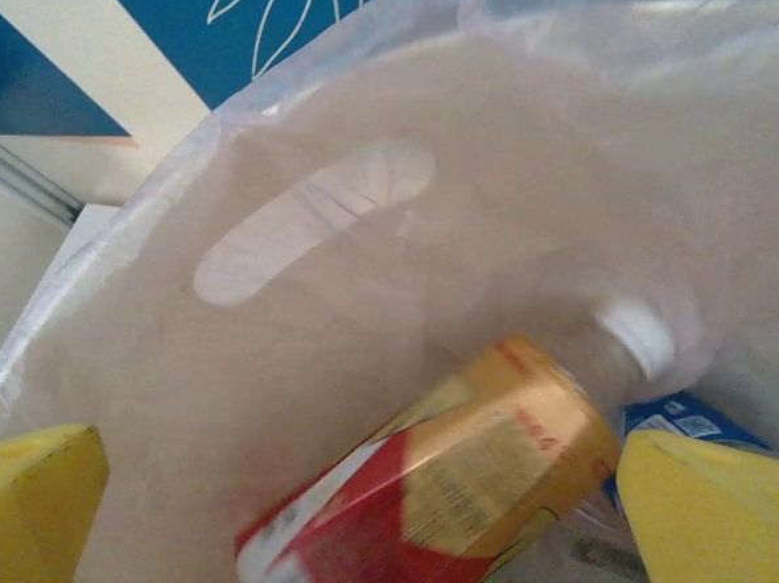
Scanning the image like a line of English text, which would you come to first, the red-and-gold bottle seen at x=489, y=484 or the bag liner seen at x=330, y=319?
[A] the red-and-gold bottle
[B] the bag liner
B

Were the photo printed and hung upside down on a wall, which of the bag liner seen at x=330, y=319 or the red-and-gold bottle seen at x=489, y=484 would be seen nearer the ceiling?
[A] the bag liner
[B] the red-and-gold bottle
B

If the image were mirrored left-to-right, which side would the red-and-gold bottle seen at x=489, y=484 be on relative to the bag liner seen at x=330, y=319, left or right?
[A] right
[B] left
B

